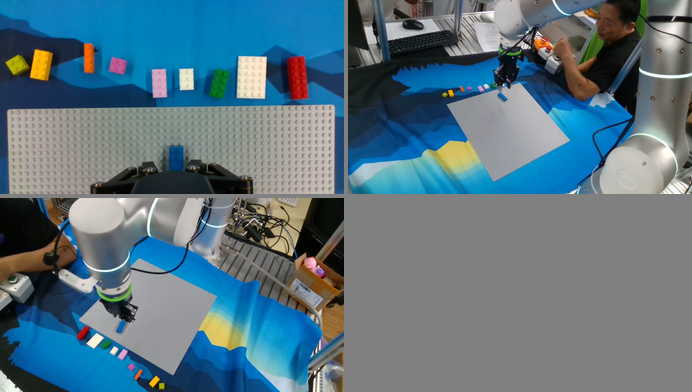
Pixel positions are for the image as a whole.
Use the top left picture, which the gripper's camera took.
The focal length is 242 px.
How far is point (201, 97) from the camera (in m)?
0.288
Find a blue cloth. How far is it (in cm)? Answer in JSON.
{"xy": [160, 32], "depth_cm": 28.6}
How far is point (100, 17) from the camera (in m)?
0.286
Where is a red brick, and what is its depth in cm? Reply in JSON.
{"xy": [297, 77], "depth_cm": 27.9}
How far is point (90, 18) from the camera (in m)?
0.286
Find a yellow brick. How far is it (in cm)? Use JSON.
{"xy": [41, 64], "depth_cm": 27.7}
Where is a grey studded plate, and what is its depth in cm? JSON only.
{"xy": [279, 145], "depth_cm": 28.9}
